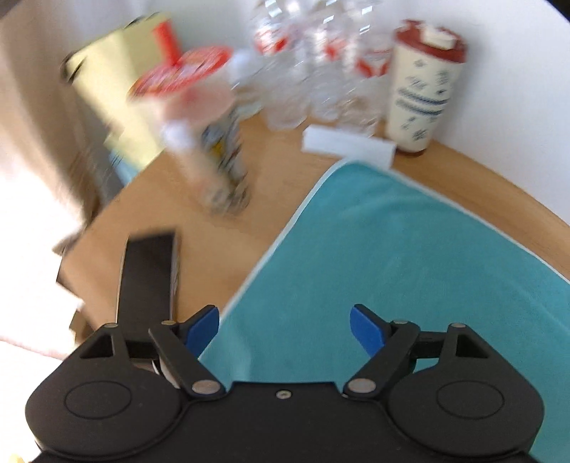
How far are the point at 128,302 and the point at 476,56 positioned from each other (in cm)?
52.9

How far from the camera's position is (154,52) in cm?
31.5

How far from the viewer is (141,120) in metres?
0.370

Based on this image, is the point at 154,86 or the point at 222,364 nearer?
the point at 154,86

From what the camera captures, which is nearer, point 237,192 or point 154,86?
point 154,86

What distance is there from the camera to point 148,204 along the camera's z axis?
1.124 feet

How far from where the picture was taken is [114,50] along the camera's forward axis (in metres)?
0.251

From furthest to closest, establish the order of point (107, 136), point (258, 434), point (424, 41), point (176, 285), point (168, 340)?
point (107, 136)
point (176, 285)
point (424, 41)
point (168, 340)
point (258, 434)

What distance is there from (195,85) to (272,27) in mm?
229

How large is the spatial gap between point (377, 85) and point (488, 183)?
22.4 cm

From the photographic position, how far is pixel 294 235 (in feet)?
0.962

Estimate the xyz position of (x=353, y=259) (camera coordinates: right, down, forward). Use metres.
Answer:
(0.070, 0.019, 0.274)

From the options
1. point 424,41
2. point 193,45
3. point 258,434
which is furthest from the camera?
point 193,45

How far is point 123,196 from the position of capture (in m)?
0.359

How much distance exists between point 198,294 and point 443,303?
266 mm

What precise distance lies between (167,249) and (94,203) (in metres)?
0.608

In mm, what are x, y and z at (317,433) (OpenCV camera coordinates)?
(6, 39, 43)

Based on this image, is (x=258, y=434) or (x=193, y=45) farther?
(x=193, y=45)

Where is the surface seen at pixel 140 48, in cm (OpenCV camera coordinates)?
(-22.9, -30.1, 28.6)

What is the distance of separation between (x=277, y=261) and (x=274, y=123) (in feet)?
0.701

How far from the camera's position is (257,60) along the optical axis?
32.7cm

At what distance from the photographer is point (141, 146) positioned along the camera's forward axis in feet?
1.453

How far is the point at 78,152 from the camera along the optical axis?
56.2 cm
